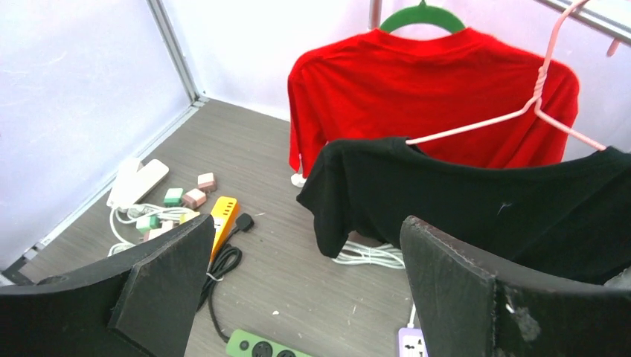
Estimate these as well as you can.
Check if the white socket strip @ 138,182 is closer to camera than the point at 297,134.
no
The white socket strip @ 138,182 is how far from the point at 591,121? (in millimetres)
1007 millimetres
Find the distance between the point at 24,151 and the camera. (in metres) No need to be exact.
0.75 metres
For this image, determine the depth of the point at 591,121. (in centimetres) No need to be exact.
61 centimetres
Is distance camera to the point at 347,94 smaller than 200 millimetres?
no
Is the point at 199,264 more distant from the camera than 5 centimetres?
yes
